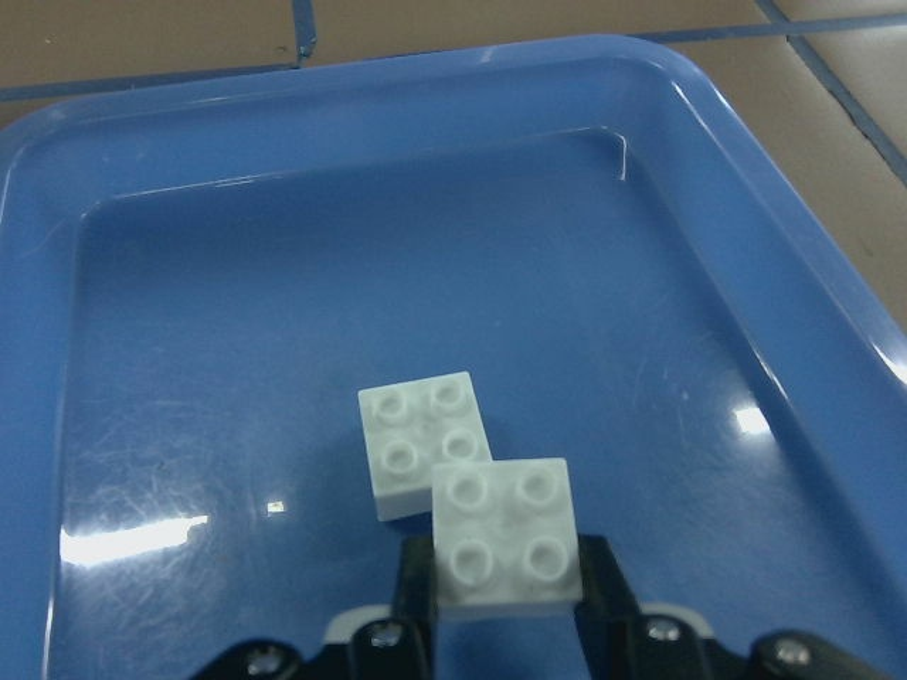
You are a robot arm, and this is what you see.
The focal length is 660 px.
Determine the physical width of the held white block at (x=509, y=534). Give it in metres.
~0.031 m

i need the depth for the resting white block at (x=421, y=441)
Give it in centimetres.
~17.2 cm

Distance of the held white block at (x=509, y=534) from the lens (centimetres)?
~14.1 cm

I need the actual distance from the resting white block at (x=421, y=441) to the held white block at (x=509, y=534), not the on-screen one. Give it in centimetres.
~4.0 cm

